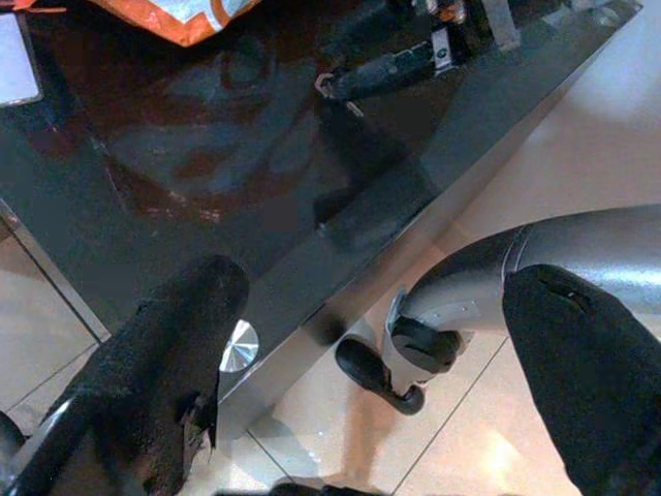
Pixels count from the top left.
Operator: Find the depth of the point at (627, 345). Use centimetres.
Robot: 6.9 centimetres or so.
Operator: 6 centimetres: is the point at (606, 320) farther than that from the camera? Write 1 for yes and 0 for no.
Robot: 1
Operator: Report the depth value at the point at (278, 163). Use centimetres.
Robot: The camera is 26.2 centimetres from the point at (278, 163).
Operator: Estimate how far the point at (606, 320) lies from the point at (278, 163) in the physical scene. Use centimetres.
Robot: roughly 21.6 centimetres
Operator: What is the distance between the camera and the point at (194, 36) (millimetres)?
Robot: It's about 283 millimetres away.
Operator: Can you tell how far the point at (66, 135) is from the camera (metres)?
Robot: 0.249 metres, roughly.
